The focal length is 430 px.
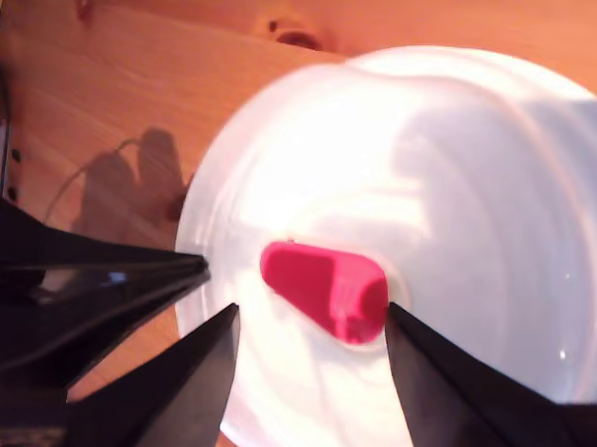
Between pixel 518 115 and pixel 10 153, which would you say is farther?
pixel 10 153

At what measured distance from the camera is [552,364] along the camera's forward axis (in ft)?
0.507

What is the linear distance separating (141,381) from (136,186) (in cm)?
26.2

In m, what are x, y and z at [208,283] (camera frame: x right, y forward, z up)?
(-0.053, 0.253, -0.036)

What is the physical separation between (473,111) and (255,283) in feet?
0.459

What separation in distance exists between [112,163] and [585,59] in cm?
31.6

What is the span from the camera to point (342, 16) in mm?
226

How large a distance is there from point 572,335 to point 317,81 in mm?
151

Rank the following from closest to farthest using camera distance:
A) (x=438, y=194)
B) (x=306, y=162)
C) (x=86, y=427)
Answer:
(x=86, y=427) → (x=438, y=194) → (x=306, y=162)

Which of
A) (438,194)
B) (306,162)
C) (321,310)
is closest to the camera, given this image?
(321,310)

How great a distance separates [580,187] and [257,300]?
0.161m

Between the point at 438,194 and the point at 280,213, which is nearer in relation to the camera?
the point at 438,194

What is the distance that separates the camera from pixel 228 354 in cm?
11.4

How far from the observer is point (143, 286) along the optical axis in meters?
0.163

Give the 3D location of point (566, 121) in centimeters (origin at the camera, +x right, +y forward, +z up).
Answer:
(9.3, 14.9, 3.6)

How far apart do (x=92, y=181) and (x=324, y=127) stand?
0.783ft

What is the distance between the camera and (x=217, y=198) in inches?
9.52

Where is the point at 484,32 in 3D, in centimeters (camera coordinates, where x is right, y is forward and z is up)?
(7.9, 18.4, 8.2)

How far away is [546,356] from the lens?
15.6cm

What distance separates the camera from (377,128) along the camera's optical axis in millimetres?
197

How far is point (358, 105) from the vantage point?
0.199 m

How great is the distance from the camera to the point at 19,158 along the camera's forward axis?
449 millimetres
